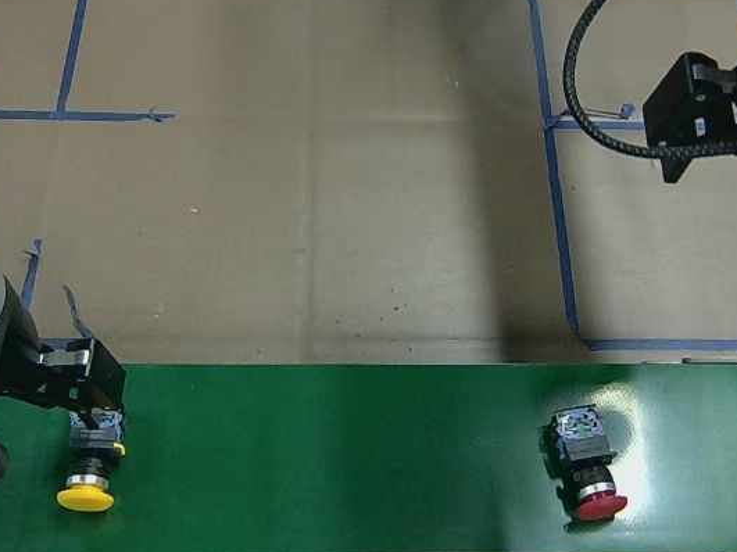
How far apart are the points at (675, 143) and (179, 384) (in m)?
0.426
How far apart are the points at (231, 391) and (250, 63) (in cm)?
38.3
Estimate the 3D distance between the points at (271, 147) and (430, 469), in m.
0.365
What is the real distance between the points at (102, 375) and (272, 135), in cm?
38.6
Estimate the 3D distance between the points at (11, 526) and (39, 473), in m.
0.040
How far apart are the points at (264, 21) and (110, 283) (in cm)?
33.0
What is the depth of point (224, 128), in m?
0.964
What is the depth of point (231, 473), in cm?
73.2
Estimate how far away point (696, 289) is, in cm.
90.1
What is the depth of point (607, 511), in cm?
70.5
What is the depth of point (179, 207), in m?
0.914
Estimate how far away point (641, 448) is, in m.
0.752
